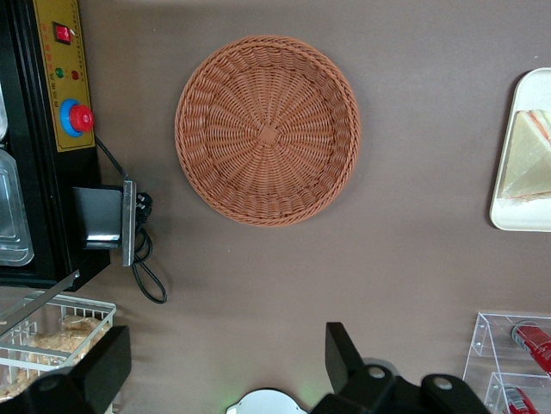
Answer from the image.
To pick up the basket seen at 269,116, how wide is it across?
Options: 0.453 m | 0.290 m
0.290 m
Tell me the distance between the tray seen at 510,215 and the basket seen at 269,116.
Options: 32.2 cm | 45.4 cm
45.4 cm
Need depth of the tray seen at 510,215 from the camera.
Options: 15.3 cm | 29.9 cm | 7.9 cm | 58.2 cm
58.2 cm
